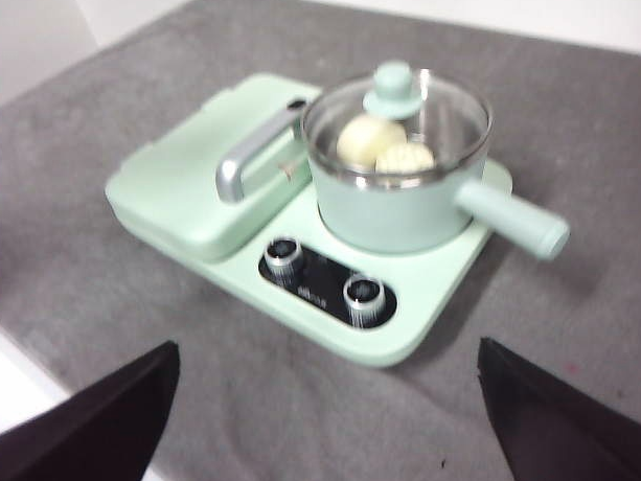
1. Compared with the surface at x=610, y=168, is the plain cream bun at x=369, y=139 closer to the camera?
Yes
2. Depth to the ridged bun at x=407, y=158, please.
The depth is 39.5cm.
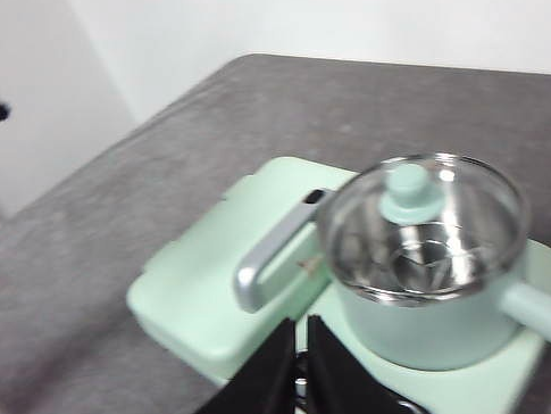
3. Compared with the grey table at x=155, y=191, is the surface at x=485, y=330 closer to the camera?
Yes
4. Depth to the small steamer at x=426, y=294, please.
The depth is 33.3cm.
